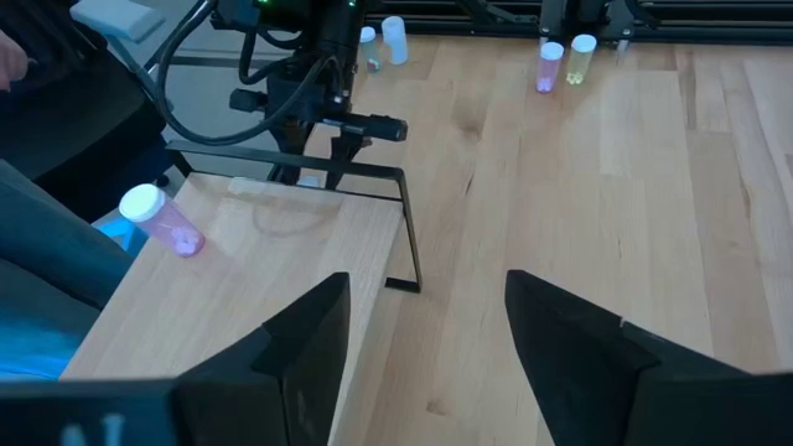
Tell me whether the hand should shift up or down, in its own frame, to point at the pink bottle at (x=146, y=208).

down

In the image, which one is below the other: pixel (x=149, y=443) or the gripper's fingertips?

Pixel (x=149, y=443)

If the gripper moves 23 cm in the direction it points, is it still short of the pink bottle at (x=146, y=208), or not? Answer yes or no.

No

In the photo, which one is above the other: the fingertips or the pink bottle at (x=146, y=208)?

The pink bottle at (x=146, y=208)

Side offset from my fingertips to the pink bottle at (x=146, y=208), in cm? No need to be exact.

left by 17

